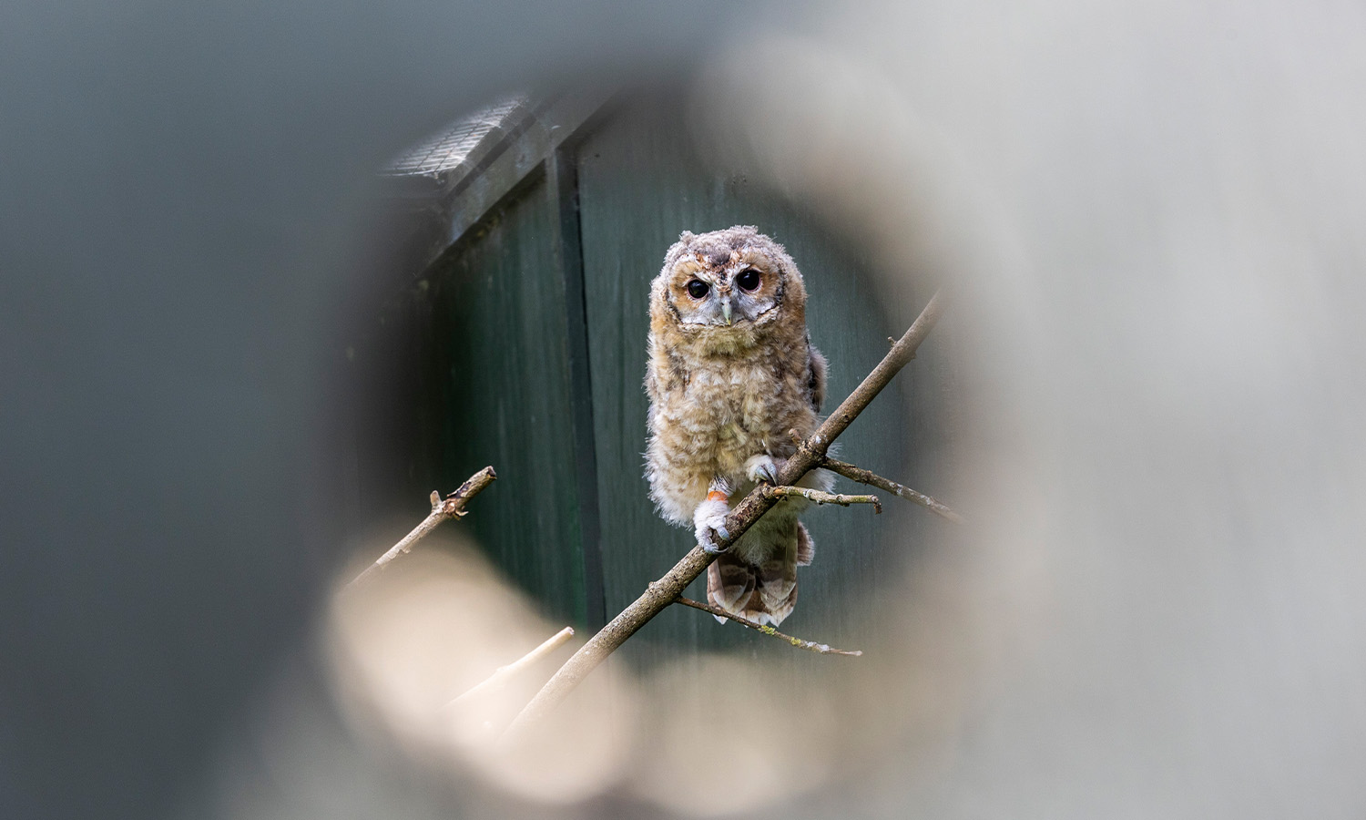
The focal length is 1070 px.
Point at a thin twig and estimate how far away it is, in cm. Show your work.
Position in the image: (734, 527)
Opposite edges: (508, 732), (942, 311)
Apparent size = sqrt((942 - 508)**2 + (732 - 311)**2) = 605 px
True size ~ 41.7 cm
Distance = focal length * true size / apparent size = 1070 * 41.7 / 605 = 73.8 cm
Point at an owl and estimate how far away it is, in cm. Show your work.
Position in the image: (732, 406)
Opposite edges: (718, 231), (751, 620)
Apparent size = sqrt((751 - 718)**2 + (620 - 231)**2) = 390 px
True size ~ 30.1 cm
Distance = focal length * true size / apparent size = 1070 * 30.1 / 390 = 82.6 cm
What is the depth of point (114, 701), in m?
0.454
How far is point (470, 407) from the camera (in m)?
1.113
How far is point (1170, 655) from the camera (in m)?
0.515
